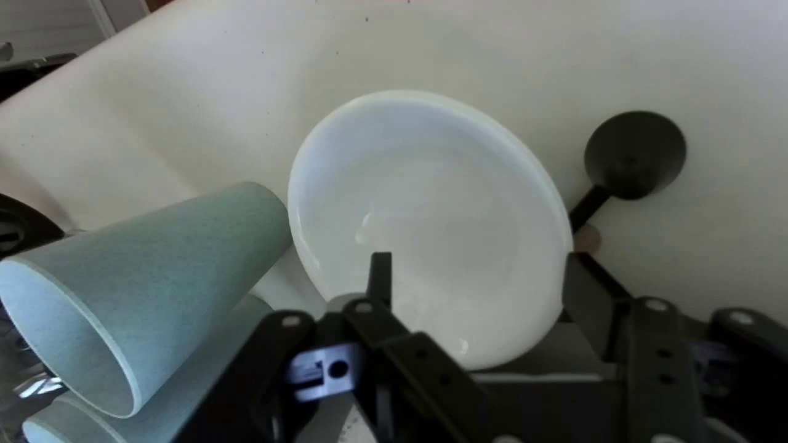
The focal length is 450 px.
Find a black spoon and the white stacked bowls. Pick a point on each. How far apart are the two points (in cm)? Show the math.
Black spoon: at (634, 154), depth ≈ 16.2 cm
White stacked bowls: at (425, 203), depth ≈ 21.2 cm
Offset across the image ≈ 7.3 cm
Depth offset = 21.2 − 16.2 = 5.0 cm
Distance = √(offset across the image² + depth offset²) = √(7.3² + 5.0²) = 8.8 cm
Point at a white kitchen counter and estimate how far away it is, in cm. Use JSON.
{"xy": [204, 80], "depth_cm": 26.8}
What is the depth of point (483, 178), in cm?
19.1
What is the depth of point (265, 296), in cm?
34.1
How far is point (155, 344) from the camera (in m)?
0.195
